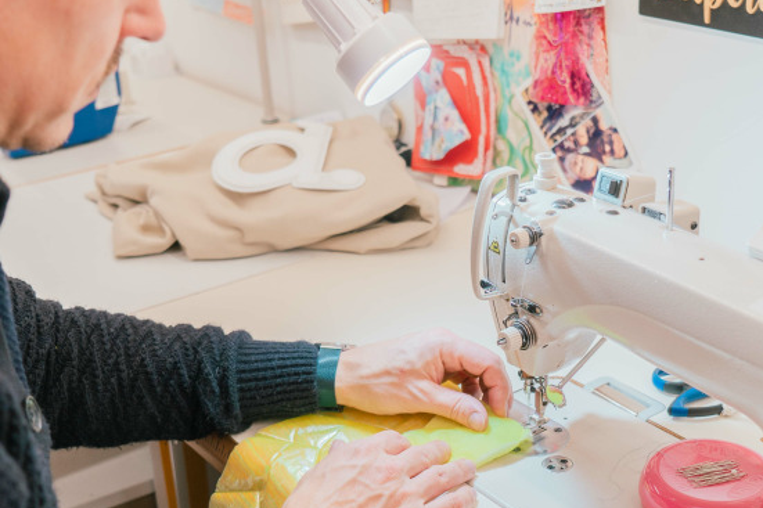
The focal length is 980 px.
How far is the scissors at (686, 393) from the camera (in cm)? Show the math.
Edges: (651, 376), (721, 414)
Real span across the view ~ 9.0 cm
Span in pixels = sqrt((721 - 651)**2 + (414 - 376)**2) = 80 px
Depth = focal length * real span / span in pixels = 980 * 9.0 / 80 = 110.2 cm
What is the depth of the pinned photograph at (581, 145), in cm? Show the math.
Edges: (528, 85), (589, 193)
Real span across the view ~ 19.8 cm
Span in pixels = sqrt((589 - 528)**2 + (193 - 85)**2) = 124 px
Depth = focal length * real span / span in pixels = 980 * 19.8 / 124 = 156.5 cm
